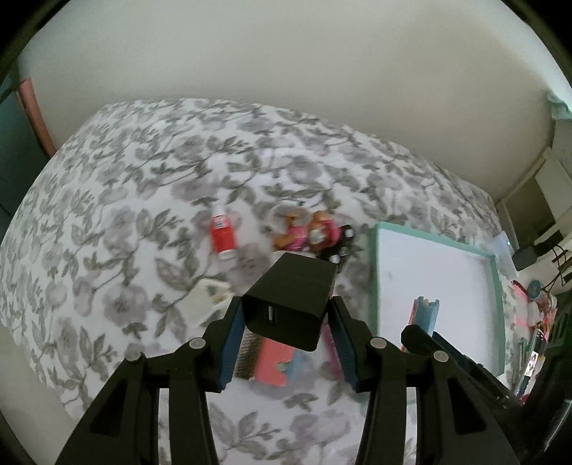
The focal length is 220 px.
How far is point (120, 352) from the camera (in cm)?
18.3
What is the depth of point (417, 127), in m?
0.400
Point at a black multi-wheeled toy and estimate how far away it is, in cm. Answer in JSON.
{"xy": [340, 247], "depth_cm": 24.5}
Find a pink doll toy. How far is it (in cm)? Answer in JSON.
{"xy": [304, 233], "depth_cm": 24.5}
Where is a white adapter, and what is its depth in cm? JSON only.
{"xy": [206, 300], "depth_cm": 22.9}
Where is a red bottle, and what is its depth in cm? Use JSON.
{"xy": [222, 236], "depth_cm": 24.7}
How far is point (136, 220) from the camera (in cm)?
26.2
